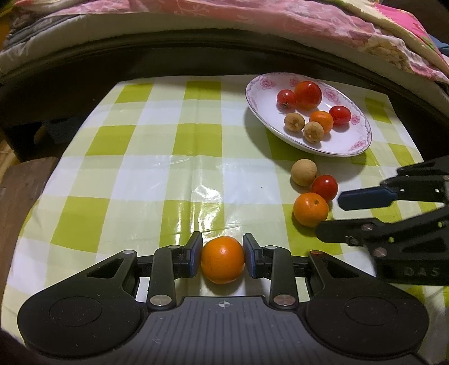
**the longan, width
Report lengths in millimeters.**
28

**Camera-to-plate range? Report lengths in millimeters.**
227

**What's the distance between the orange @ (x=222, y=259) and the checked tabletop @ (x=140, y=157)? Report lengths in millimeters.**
149

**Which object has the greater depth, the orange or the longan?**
longan

